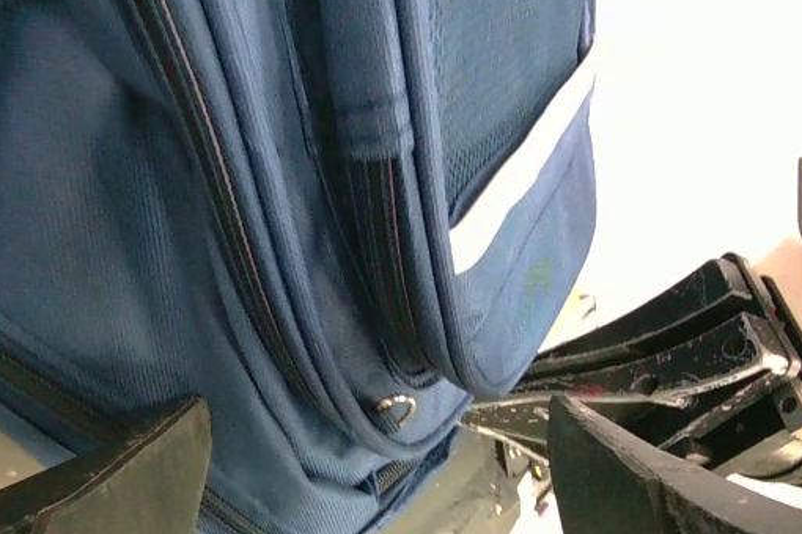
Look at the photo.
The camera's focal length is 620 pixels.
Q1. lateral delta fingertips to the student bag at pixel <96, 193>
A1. Left 2 inches.

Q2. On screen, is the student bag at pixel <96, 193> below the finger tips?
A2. No.

